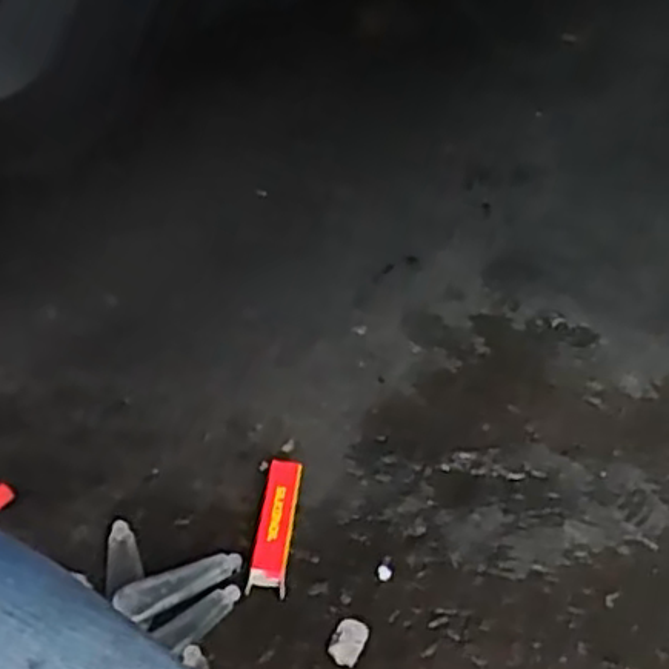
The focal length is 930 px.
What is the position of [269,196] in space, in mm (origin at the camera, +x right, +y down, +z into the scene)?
(-76, -163, 1118)

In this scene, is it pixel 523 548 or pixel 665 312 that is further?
pixel 665 312

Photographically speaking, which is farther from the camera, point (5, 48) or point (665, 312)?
point (665, 312)

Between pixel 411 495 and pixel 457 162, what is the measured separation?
2.061ft

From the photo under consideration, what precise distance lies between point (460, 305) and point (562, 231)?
0.679 feet

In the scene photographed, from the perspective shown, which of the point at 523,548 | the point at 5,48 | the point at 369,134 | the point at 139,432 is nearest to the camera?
the point at 5,48

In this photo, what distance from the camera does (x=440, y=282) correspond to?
1.009m

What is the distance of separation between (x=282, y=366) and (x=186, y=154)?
39.9cm

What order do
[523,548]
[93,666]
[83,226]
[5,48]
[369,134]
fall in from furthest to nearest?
[369,134]
[83,226]
[523,548]
[5,48]
[93,666]

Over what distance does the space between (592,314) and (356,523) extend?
0.386 metres

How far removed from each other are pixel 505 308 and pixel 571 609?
36.5 cm

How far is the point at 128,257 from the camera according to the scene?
103.7 cm

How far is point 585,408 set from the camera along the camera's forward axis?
0.870 metres

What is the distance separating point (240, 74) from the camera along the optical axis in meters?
1.330

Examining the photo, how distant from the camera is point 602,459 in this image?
82.1 centimetres

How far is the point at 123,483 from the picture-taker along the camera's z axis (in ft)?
2.587

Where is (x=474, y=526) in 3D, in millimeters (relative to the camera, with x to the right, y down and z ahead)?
(114, 157, 753)

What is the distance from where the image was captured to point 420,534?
73.9cm

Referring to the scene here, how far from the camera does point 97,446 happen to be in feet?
2.676

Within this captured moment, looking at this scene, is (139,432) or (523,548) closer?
(523,548)

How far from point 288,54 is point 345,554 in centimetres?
78.1

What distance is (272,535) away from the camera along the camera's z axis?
0.710 meters

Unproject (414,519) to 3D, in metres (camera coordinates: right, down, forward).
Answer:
(0.065, 0.150, 0.751)
